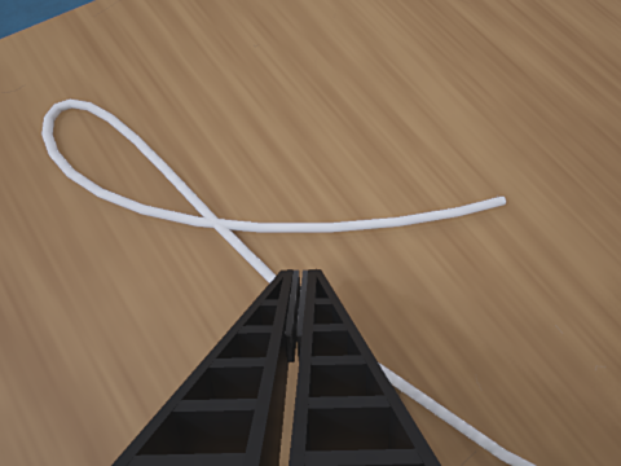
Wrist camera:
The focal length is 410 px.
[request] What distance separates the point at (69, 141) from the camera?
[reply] 6.6 inches
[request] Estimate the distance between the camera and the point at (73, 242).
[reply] 6.0 inches
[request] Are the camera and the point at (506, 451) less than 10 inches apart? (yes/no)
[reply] yes
